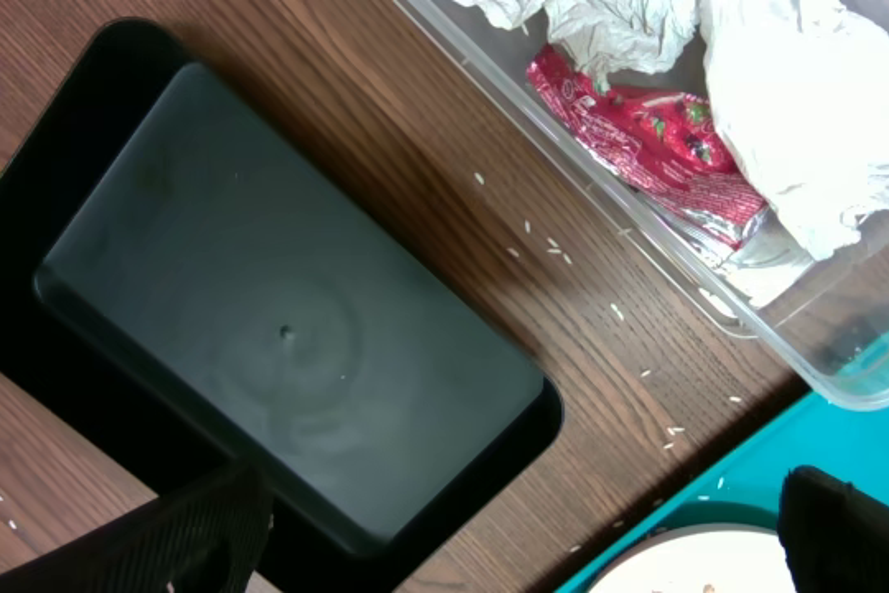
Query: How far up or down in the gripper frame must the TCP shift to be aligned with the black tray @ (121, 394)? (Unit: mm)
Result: It's 108 mm down in the gripper's frame.
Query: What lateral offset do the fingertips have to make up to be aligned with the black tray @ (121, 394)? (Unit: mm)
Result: 228 mm to the left, more or less.
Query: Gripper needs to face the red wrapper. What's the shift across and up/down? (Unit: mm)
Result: 53 mm to the right and 35 mm up.
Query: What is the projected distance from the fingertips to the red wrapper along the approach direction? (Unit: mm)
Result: The red wrapper is 174 mm ahead.
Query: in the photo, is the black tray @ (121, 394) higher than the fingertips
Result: Yes.
